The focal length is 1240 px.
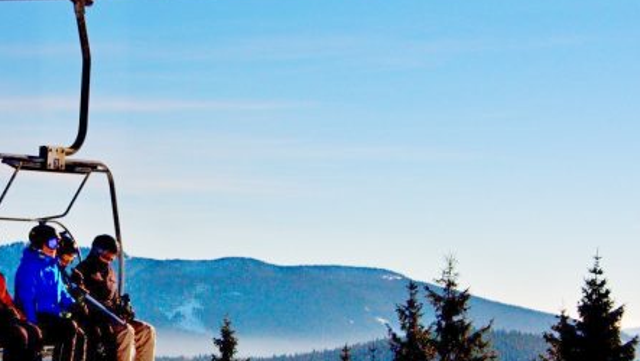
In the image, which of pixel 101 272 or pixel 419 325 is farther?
pixel 419 325

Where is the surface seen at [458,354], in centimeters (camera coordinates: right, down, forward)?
(486, 610, 4366)

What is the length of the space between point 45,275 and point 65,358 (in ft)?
3.39

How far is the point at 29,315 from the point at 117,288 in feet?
4.12

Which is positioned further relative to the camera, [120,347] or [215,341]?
[215,341]

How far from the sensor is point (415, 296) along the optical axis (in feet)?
158

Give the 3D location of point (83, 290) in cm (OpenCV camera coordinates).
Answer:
(-283, 132, 1477)

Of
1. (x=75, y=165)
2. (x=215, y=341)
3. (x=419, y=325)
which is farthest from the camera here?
(x=215, y=341)

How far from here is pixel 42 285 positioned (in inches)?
567

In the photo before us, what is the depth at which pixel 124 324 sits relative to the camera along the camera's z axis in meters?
15.1

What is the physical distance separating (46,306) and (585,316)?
3392cm

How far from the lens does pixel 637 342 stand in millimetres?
45238

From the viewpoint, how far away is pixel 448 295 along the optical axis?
1736 inches

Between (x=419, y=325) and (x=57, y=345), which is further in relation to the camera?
(x=419, y=325)

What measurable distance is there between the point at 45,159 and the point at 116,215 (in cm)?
189

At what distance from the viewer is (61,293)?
14.6 m

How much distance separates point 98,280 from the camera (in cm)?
1520

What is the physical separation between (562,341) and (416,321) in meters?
5.47

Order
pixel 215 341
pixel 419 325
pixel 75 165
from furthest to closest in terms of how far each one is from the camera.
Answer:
1. pixel 215 341
2. pixel 419 325
3. pixel 75 165

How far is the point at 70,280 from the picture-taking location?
48.3ft

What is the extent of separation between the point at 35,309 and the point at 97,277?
3.07 feet

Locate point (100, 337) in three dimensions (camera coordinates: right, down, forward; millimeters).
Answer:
(-2664, 1901, 14998)

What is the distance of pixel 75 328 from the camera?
1461 centimetres
